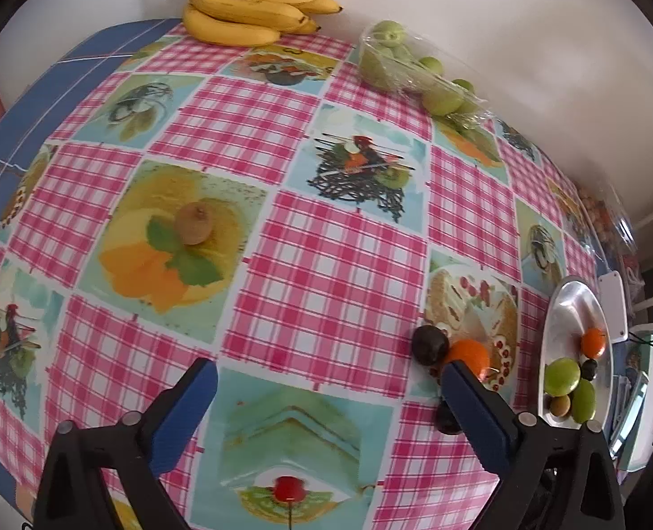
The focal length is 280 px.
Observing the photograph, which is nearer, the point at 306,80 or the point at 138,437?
the point at 138,437

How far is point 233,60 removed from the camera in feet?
0.827

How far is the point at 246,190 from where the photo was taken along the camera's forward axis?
0.635ft

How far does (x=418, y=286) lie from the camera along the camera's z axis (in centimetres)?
20.0

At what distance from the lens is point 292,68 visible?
10.43 inches

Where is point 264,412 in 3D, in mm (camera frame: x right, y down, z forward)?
(-37, 88, 144)

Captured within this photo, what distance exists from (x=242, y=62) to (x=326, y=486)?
1.364 ft

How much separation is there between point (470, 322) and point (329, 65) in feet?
1.109

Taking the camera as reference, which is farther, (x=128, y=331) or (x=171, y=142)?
(x=171, y=142)

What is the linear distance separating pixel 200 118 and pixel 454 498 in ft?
1.306

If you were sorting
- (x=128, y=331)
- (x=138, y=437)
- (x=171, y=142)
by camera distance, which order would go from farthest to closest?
(x=171, y=142) → (x=128, y=331) → (x=138, y=437)

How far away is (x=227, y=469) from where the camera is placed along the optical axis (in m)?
0.124

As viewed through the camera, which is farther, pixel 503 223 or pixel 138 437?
pixel 503 223

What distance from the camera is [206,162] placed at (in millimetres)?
194

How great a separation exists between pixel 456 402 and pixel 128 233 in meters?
0.222

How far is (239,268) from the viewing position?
17.3cm

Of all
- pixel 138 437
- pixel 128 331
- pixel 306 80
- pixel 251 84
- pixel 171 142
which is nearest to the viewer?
pixel 138 437

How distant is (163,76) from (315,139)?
21.1cm

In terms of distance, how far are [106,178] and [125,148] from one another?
0.114ft

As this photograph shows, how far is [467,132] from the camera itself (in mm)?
305

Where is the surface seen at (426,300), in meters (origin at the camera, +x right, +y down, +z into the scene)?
(0.076, 0.026, 0.198)

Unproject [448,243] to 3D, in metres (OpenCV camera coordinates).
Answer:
(0.106, -0.020, 0.223)

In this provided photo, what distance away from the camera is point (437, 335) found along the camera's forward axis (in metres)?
0.172
